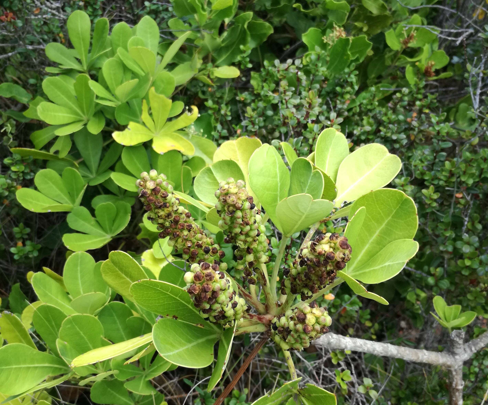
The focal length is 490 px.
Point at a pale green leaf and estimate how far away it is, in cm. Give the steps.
Pixel: (365, 172)
Edges: (335, 201), (392, 154)
Size in pixels = √((392 - 335)² + (201 - 154)²) = 74 px
Actual size ≈ 7.4 cm
Distance = focal length × actual size / size in pixels = 490 × 7.4 / 74 = 49.0 cm
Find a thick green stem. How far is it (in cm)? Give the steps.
Pixel: (277, 266)
Edges: (273, 301), (283, 236)
Size in pixels = √((283 - 273)² + (301 - 236)²) = 66 px
Actual size ≈ 6.1 cm
Distance = focal length × actual size / size in pixels = 490 × 6.1 / 66 = 45.3 cm
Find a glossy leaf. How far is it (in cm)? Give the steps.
Pixel: (381, 223)
Edges: (346, 271), (404, 193)
Size in pixels = √((404 - 346)² + (271 - 193)²) = 97 px
Actual size ≈ 8.8 cm
Distance = focal length × actual size / size in pixels = 490 × 8.8 / 97 = 44.5 cm
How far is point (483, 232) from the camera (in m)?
0.723
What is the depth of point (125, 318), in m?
0.537
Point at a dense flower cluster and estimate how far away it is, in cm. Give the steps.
Pixel: (241, 225)
Edges: (228, 178), (255, 283)
Size in pixels = √((255 - 228)² + (283 - 178)²) = 108 px
Actual size ≈ 9.1 cm
Distance = focal length × actual size / size in pixels = 490 × 9.1 / 108 = 41.3 cm
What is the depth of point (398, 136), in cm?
73.8
